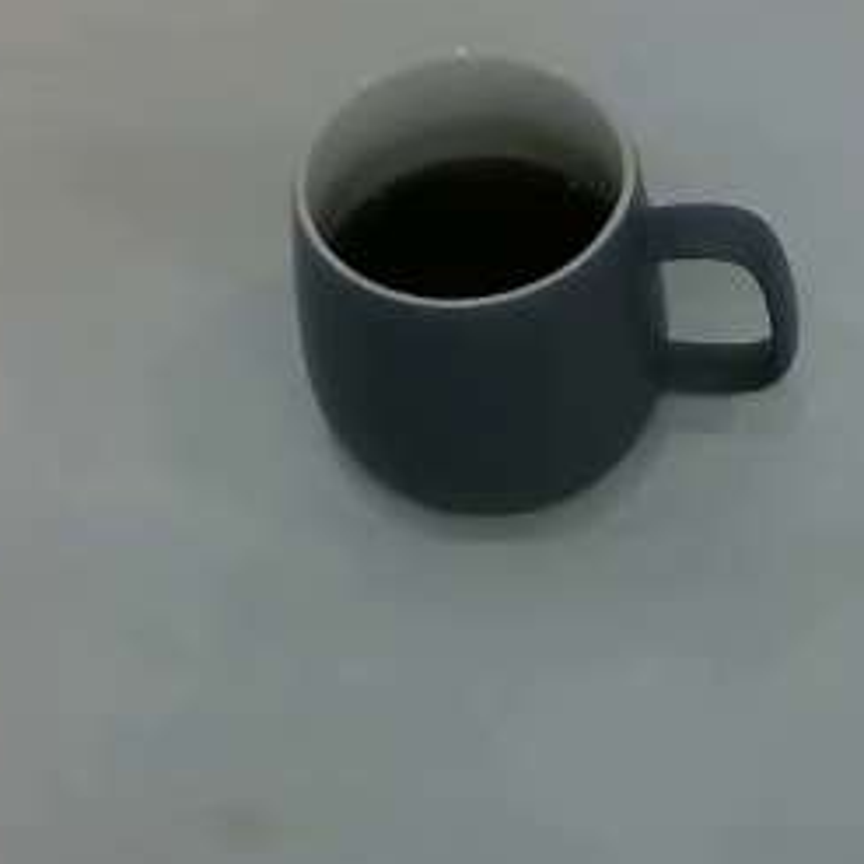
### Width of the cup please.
9.9 centimeters

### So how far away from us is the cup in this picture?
49.6 centimeters

